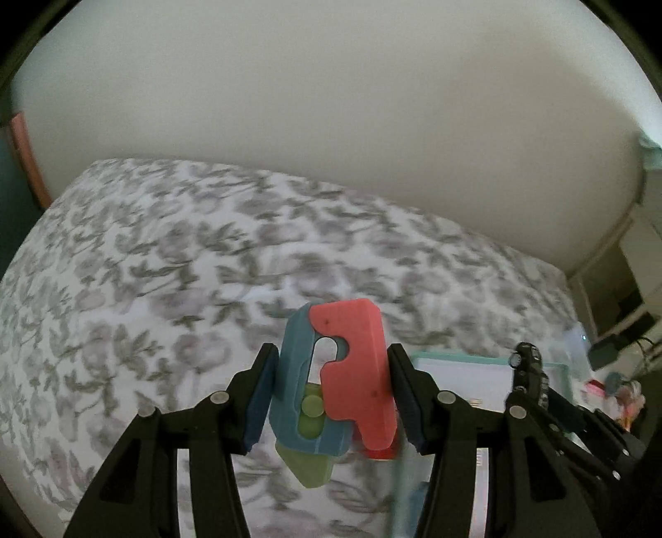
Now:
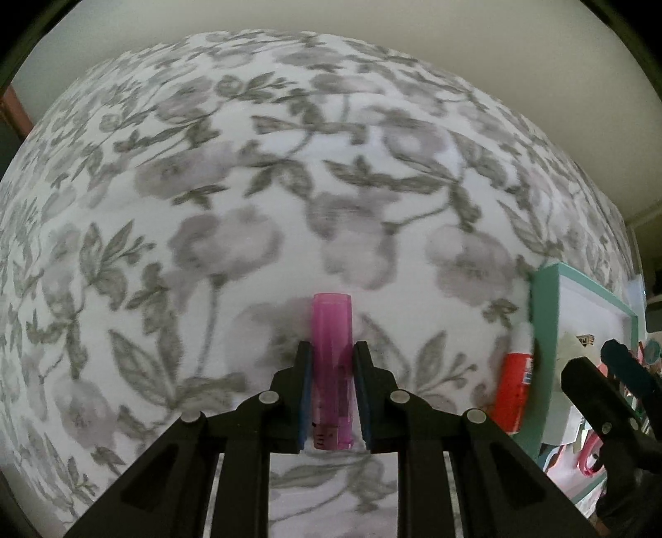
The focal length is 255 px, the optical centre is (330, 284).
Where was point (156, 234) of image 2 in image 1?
[164, 341]
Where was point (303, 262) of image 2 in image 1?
[242, 364]
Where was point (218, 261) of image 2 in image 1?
[198, 361]
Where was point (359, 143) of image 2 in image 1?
[278, 289]
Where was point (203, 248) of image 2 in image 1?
[191, 353]
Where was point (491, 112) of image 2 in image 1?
[399, 228]
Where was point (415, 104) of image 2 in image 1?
[326, 245]
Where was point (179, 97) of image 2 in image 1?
[171, 238]
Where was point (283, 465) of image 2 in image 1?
hidden
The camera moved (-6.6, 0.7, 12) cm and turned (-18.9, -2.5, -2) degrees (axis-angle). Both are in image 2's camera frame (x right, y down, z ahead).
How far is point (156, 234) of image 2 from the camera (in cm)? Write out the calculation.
Same point in image 1: (164, 341)
Lens distortion: too large to triangulate
Depth ≈ 13.1 cm
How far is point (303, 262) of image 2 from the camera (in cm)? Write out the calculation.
Same point in image 1: (242, 364)
Lens distortion: too large to triangulate
Depth ≈ 13.9 cm
